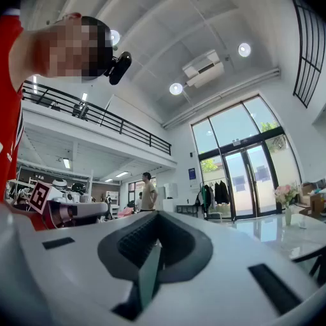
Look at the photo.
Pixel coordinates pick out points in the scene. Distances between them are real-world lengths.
**The spot at [114, 114] and the spot at [178, 159]: distance? Tell me briefly.**
Looks like 3.11 m.

**Report the depth value at the spot at [94, 181]. Tell me briefly.**
5.80 m.

**Give me the difference in range between the spot at [178, 159] and the spot at [95, 144], the first being farther. Tell me briefly.**
Just about 2.18 m.

**Say whether the spot at [213, 170] is located less than 8.7 m from the camera that shot this. Answer yes or no.**
Yes.

**Measure the straight-line distance from the spot at [177, 145] to the spot at [213, 170]. Tell me briefly.**
Estimated: 1.98 m.

**What is the true 3D distance from the spot at [95, 144] to the spot at [122, 90]? Tell me briefly.**
roughly 3.08 m

